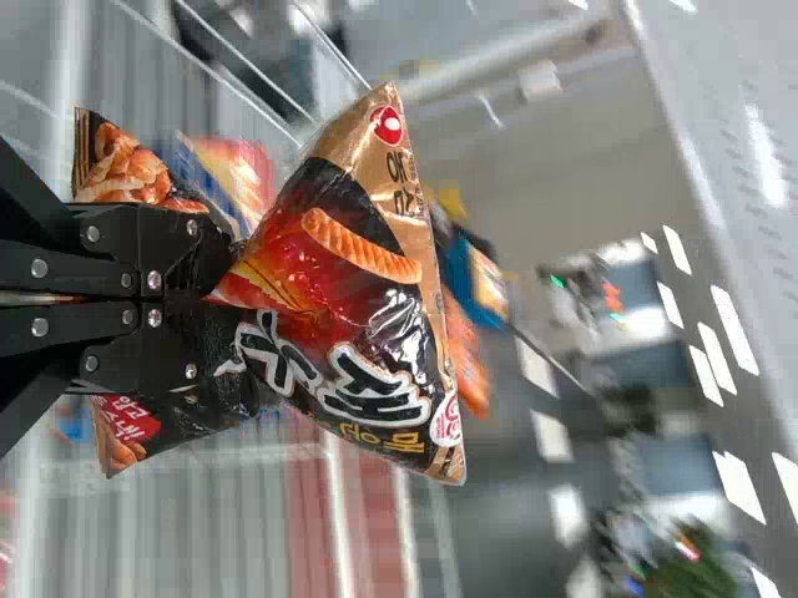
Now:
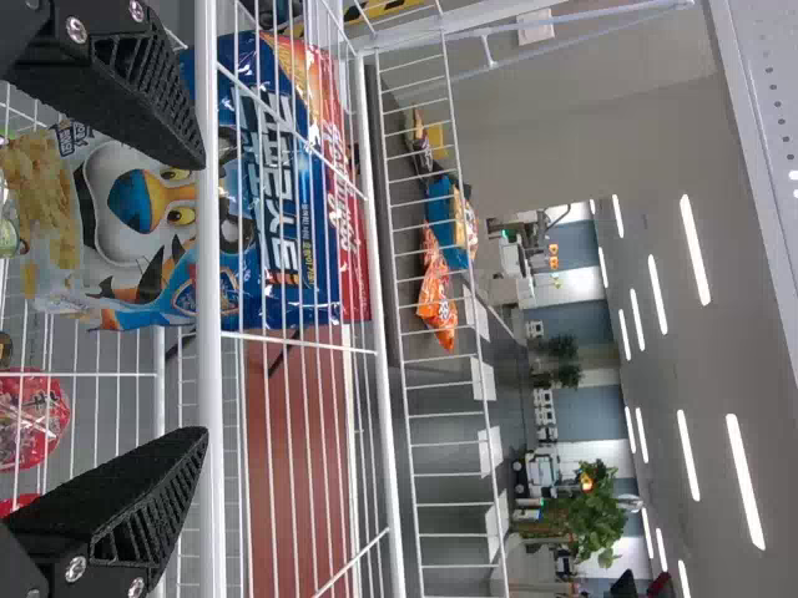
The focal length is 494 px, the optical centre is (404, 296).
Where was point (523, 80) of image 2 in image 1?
[533, 132]
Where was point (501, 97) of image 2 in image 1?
[513, 152]
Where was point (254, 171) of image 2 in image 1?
moved
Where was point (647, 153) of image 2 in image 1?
[679, 186]
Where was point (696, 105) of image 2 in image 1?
hidden
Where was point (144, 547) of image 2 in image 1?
on the gripper
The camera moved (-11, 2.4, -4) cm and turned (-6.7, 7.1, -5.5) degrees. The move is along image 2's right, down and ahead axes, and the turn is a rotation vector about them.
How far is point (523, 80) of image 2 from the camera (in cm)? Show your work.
Same point in image 1: (533, 132)
Lens distortion: small
Corrected for the turn = (533, 132) rotated by (6.7, -7.1, 5.5) degrees = (492, 81)
Disparity in x = 492 - 523 = -31 px
Pixels from centre = 492 - 404 = 88 px
Depth = (focal length * move right - pixels from centre * move ahead) / disparity = (494 * (-11) - 88 * (-4)) / (-31) = (-5434 - (-352)) / (-31) = -5082 / (-31) = 163.9 cm
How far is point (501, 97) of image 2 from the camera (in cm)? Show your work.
Same point in image 1: (513, 152)
Lens distortion: small
Corrected for the turn = (513, 152) rotated by (6.7, -7.1, 5.5) degrees = (470, 99)
Disparity in x = 470 - 501 = -31 px
Pixels from centre = 470 - 404 = 66 px
Depth = (focal length * move right - pixels from centre * move ahead) / disparity = (494 * (-11) - 66 * (-4)) / (-31) = (-5434 - (-264)) / (-31) = -5170 / (-31) = 166.8 cm
